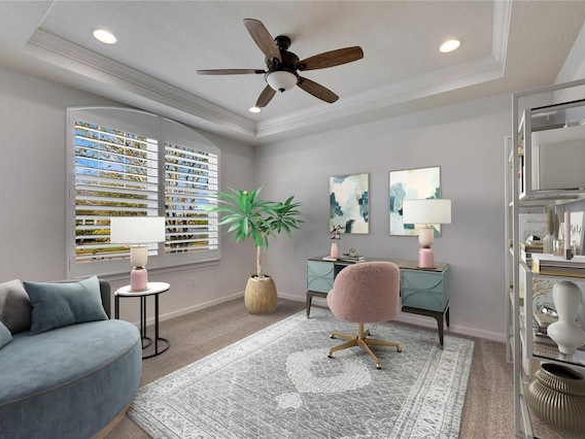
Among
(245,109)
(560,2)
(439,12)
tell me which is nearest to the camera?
(560,2)

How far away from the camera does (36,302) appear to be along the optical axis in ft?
6.36

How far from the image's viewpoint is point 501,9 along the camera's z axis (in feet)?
6.30

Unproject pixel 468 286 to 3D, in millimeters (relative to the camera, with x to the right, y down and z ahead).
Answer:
(1891, 726, 3066)

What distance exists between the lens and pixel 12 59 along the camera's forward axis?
7.61 ft

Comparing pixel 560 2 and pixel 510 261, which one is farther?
pixel 510 261

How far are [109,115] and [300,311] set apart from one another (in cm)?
320

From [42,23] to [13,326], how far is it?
221 centimetres

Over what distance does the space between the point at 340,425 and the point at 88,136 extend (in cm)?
337

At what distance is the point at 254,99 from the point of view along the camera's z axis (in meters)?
3.52

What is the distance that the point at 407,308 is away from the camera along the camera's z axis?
283cm

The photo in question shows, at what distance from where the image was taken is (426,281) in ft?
9.01

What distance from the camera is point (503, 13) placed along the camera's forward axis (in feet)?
6.36

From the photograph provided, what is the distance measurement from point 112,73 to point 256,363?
299 centimetres

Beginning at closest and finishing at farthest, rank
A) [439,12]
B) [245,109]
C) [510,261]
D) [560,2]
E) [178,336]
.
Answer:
[560,2], [439,12], [510,261], [178,336], [245,109]

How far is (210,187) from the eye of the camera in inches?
163

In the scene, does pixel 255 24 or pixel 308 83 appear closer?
pixel 255 24

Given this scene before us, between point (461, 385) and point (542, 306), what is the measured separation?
2.56 feet

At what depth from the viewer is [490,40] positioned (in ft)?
7.63

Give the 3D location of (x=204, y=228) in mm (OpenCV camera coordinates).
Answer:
(-1247, 123, 4044)

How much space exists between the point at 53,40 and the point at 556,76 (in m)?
4.24

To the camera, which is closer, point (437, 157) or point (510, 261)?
point (510, 261)

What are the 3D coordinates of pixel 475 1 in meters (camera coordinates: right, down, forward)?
(1.24, -1.47, 1.93)
